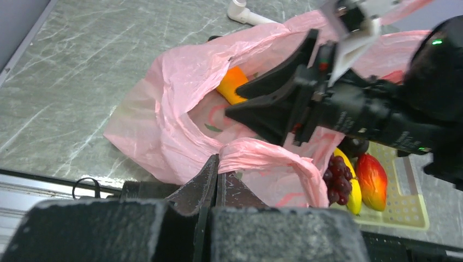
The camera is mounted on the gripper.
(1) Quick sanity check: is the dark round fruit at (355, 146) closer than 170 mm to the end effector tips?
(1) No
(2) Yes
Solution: (1)
